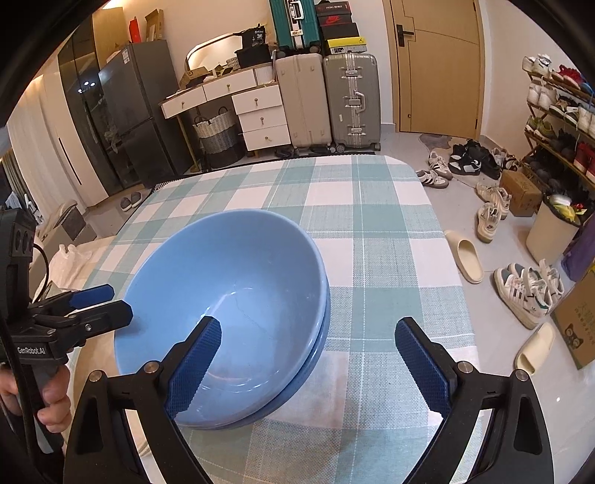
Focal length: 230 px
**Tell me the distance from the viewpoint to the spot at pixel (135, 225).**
around 48.7 cm

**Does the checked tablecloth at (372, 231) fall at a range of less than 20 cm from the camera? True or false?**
false

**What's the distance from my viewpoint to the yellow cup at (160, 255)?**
yellow cup not visible

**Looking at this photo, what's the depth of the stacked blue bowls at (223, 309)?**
around 23.0 cm

